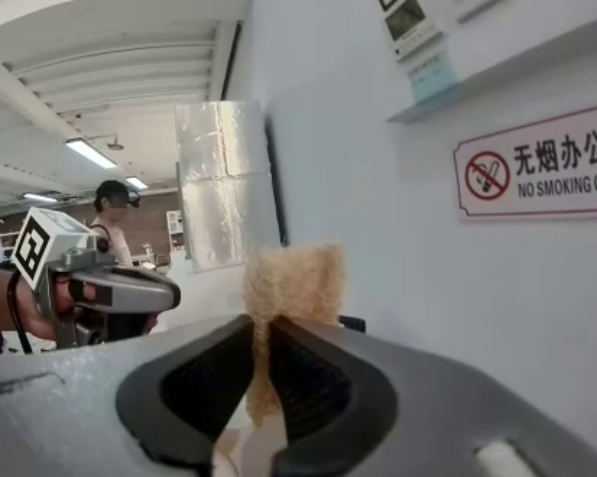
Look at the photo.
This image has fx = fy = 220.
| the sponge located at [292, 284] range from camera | 4 inches |
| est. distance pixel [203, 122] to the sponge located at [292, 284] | 34 inches |
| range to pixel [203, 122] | 29 inches |
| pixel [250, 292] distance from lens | 4 inches |
